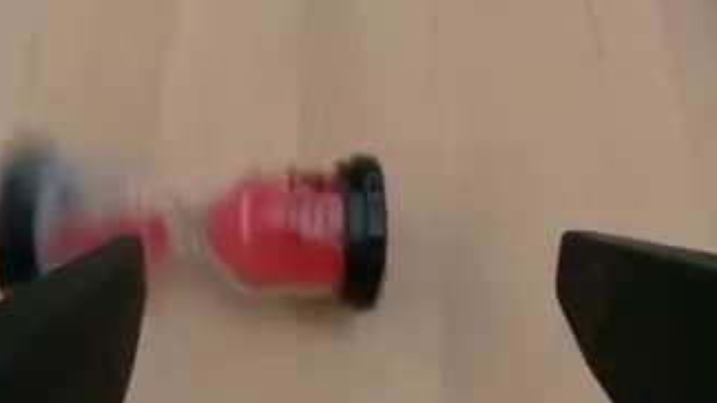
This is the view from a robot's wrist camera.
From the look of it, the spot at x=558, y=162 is 0.260 meters from the camera.
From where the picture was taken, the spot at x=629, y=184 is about 0.262 meters away.
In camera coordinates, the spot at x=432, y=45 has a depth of 0.268 meters.
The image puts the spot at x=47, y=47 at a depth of 0.241 meters.
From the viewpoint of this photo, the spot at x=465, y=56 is 0.269 meters away.
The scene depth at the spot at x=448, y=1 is 0.276 meters.
